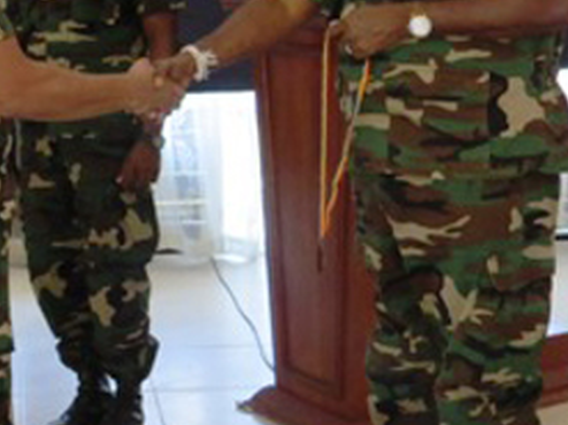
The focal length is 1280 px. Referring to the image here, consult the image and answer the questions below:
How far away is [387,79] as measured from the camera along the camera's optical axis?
2252mm

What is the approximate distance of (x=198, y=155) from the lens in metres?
5.15

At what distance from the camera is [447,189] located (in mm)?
2212

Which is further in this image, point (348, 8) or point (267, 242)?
point (267, 242)

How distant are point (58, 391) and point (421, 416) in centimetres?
155

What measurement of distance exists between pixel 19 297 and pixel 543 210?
2.90m

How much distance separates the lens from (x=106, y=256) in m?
3.19

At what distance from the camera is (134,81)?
91.4 inches

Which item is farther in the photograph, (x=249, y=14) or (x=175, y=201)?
(x=175, y=201)

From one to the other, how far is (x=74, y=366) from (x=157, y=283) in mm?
1617

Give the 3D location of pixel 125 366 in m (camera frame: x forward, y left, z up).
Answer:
(3.28, 0.41, -0.39)

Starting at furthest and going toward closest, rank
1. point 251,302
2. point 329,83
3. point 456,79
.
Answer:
point 251,302
point 329,83
point 456,79

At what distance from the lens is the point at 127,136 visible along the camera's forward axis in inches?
123

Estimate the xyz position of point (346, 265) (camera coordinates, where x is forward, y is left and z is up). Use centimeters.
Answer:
(326, -15, -13)

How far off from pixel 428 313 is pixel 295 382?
3.92ft

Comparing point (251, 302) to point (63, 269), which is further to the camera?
point (251, 302)

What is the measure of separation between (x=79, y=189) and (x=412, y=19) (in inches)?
49.3

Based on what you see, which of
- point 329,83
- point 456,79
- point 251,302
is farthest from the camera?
point 251,302

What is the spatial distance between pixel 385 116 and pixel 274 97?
1.07 m

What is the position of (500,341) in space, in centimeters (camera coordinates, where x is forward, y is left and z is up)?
(225, -36, -22)

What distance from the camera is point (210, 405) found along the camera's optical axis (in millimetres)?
3618

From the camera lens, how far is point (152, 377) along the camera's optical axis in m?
3.86

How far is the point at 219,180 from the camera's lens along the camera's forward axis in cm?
517
